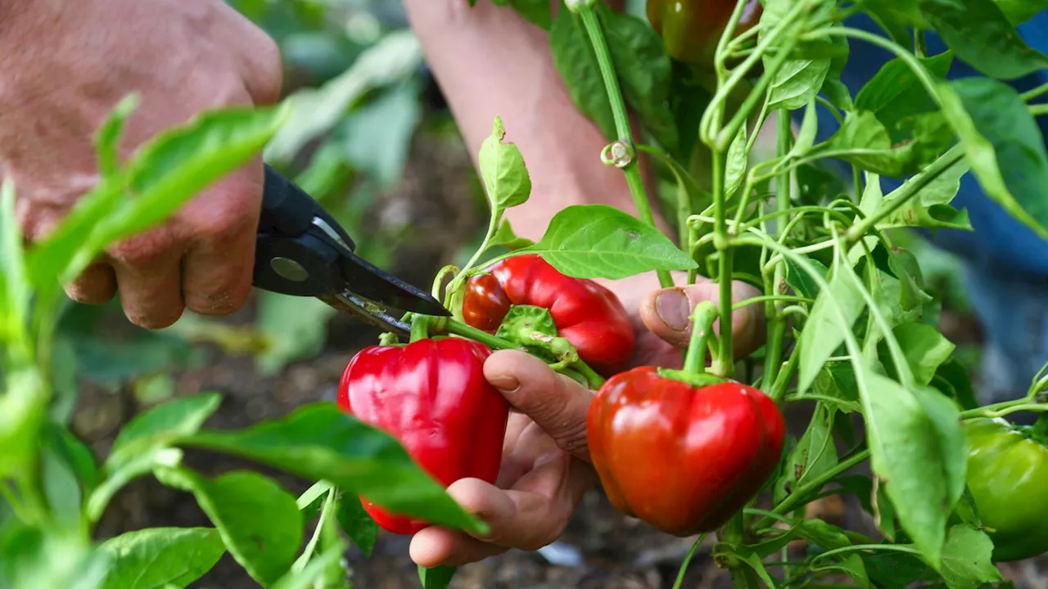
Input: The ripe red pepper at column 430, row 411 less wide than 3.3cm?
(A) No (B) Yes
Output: (A)
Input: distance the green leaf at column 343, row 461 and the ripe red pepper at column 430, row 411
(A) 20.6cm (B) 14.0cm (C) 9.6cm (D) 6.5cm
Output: (A)
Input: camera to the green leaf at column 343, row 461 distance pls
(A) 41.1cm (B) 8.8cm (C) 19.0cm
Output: (A)
